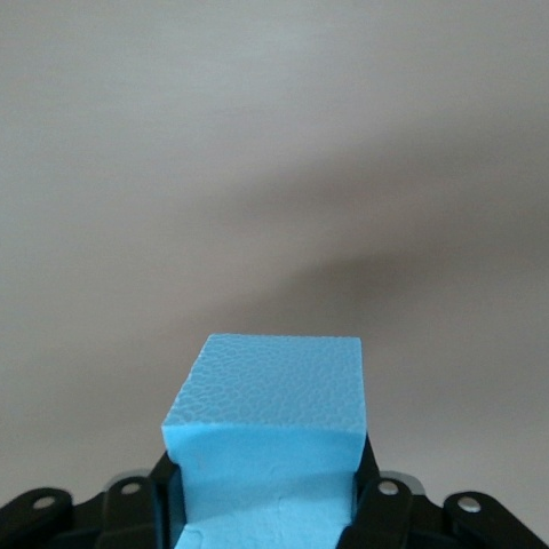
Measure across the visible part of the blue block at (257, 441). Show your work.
Physical span ≈ 5.7 cm
Edges: (165, 441), (364, 441)
Span in the image = 364 − 165 = 199 px
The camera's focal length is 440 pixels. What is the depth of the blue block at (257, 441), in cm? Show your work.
Depth = focal length × physical span / span in the image = 440 × 5.7 / 199 = 12.6 cm
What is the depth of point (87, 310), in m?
0.341
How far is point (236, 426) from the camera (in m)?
0.126
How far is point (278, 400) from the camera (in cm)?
13.7
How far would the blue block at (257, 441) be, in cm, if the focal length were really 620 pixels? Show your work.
Depth = focal length × physical span / span in the image = 620 × 5.7 / 199 = 17.8 cm
